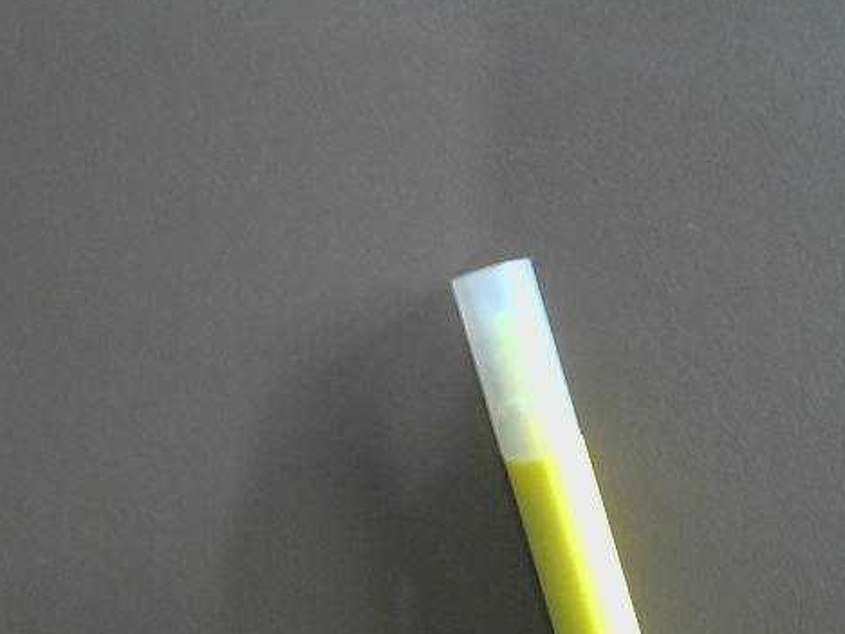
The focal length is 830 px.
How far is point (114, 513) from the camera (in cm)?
16.2
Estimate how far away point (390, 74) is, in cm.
16.2
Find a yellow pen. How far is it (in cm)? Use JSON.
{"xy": [564, 573], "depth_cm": 15.1}
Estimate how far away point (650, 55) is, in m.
0.16
